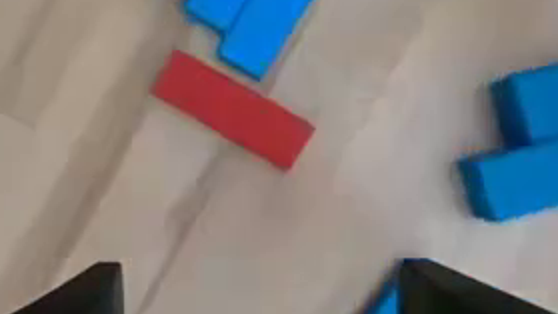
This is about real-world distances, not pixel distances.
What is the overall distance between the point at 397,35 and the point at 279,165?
0.285 feet

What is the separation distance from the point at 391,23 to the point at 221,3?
0.085 metres

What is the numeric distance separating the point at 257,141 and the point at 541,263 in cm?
14.9

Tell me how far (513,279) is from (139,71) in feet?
0.688

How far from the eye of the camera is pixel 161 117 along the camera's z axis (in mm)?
323

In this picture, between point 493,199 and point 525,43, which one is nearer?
point 493,199

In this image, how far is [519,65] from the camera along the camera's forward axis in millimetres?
328

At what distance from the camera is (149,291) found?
1.047 feet

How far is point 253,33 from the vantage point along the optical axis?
0.311 metres

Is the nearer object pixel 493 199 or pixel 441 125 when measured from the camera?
pixel 493 199

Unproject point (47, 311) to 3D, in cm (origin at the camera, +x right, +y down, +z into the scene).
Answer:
(-2.9, 1.9, 7.8)

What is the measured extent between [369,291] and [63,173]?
164mm

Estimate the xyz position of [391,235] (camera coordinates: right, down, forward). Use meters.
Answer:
(0.053, 0.038, 0.324)

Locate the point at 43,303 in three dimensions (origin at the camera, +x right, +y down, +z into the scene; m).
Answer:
(-0.031, 0.019, 0.081)

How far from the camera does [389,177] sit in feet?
1.065

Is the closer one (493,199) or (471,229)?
(493,199)

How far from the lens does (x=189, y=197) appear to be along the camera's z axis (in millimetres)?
321

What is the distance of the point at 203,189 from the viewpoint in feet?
1.056

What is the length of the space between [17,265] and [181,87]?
12.5 cm

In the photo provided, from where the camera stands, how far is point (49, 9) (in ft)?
1.059

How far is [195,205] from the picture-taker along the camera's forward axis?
321 mm
